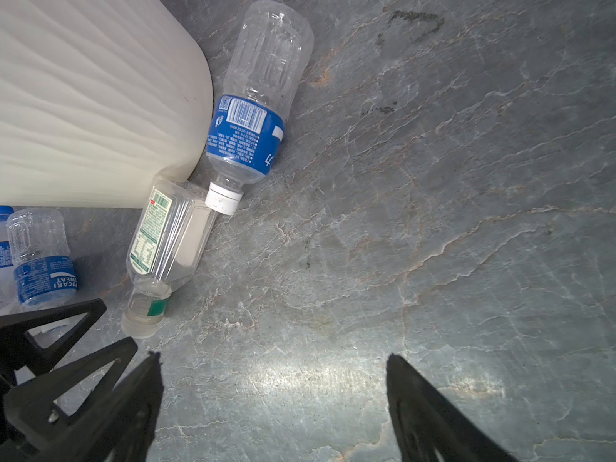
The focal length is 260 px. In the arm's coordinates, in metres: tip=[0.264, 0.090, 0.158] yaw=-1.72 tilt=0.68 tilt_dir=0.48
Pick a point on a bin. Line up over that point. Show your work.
Bin: pixel (39, 100)
Where the gripper would land: (343, 294)
Offset right in the image ≈ -0.149 m
Offset up in the image ≈ 0.124 m
Image right, in the arm's axes = (cos(yaw), sin(yaw)) = (cos(-1.72), sin(-1.72)) = (-0.149, -0.989)
Image up, in the arm's axes = (-sin(yaw), cos(yaw)) = (0.989, -0.149)
Move = offset right * image right + offset up * image up = -0.149 * (-0.149, -0.989) + 0.124 * (0.989, -0.149) = (0.145, 0.129) m
New position = tip + move = (0.264, 0.090) + (0.145, 0.129) = (0.409, 0.219) m
Length of the move = sqrt(0.145^2 + 0.129^2) = 0.194 m
Lined up already (within 0.02 m)? 0.194 >= 0.02, so no
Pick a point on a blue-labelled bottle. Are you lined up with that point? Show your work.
Blue-labelled bottle: pixel (251, 119)
Where the gripper would land: (343, 294)
Offset right in the image ≈ -0.058 m
Offset up in the image ≈ 0.134 m
Image right, in the arm's axes = (cos(yaw), sin(yaw)) = (cos(-1.72), sin(-1.72)) = (-0.149, -0.989)
Image up, in the arm's axes = (-sin(yaw), cos(yaw)) = (0.989, -0.149)
Move = offset right * image right + offset up * image up = -0.058 * (-0.149, -0.989) + 0.134 * (0.989, -0.149) = (0.141, 0.037) m
New position = tip + move = (0.264, 0.090) + (0.141, 0.037) = (0.405, 0.127) m
Length of the move = sqrt(0.141^2 + 0.037^2) = 0.146 m
Lined up (within 0.02 m)? 0.146 >= 0.02, so no
